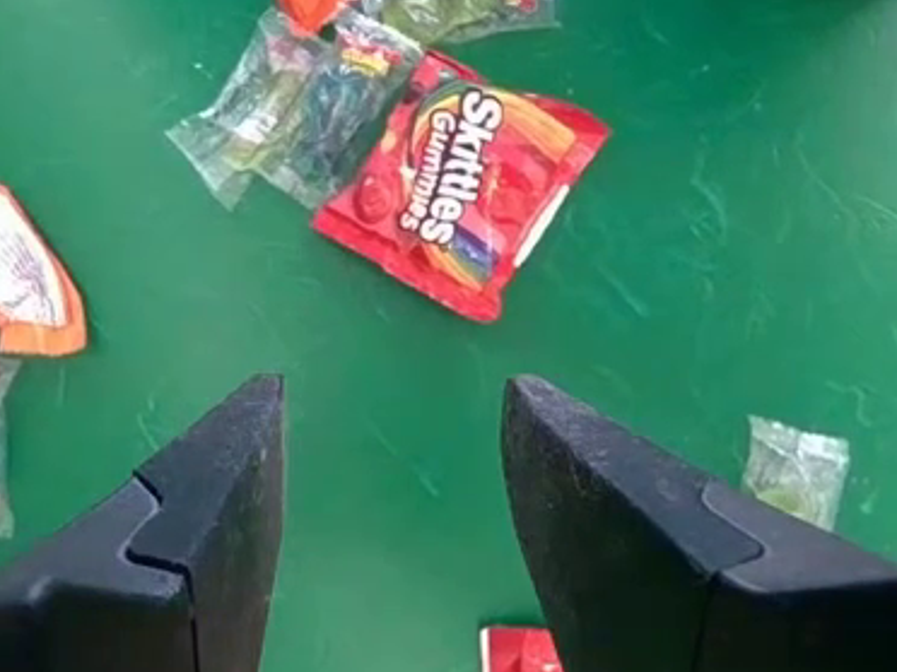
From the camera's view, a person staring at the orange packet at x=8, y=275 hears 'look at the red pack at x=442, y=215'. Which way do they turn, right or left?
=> Right
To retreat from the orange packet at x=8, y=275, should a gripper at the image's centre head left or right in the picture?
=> Right
